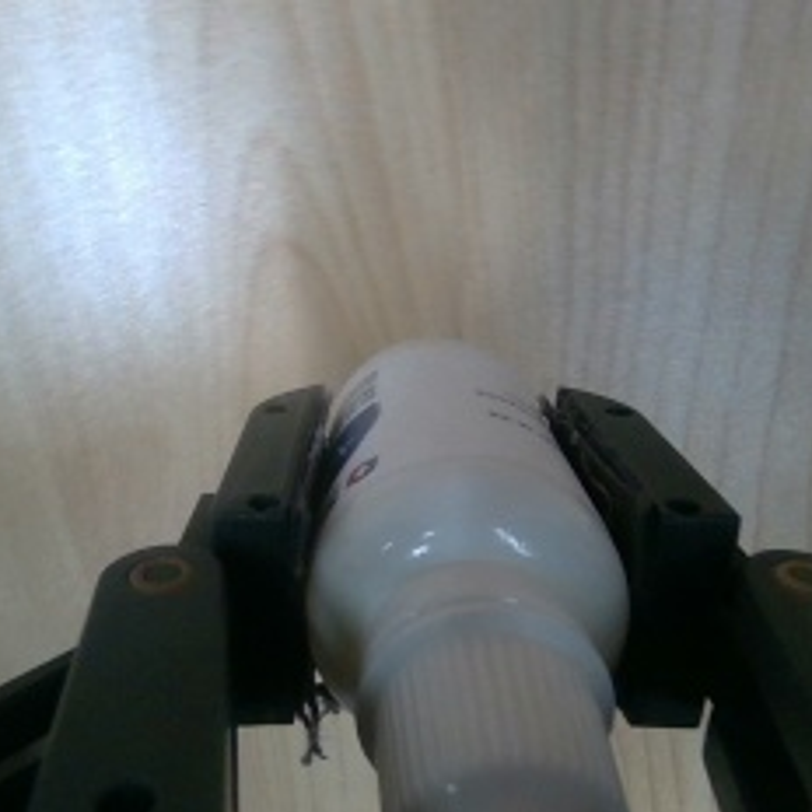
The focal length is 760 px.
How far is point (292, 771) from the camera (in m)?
0.168
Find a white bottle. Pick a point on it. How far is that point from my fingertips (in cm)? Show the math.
Where the fingertips would meet: pixel (423, 463), depth ≈ 11.2 cm
White bottle: pixel (470, 586), depth ≈ 6.6 cm
Ahead = object depth - fingertip depth = 6.6 - 11.2 = -4.6 cm
Right of the fingertips ≈ 0.0 cm
Down from the fingertips ≈ 0.8 cm
Distance = sqrt(ahead^2 + right^2 + down^2) = sqrt((-4.6)^2 + 0.0^2 + 0.8^2) = 4.7 cm
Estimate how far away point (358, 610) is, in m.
0.071
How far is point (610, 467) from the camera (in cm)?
8.4
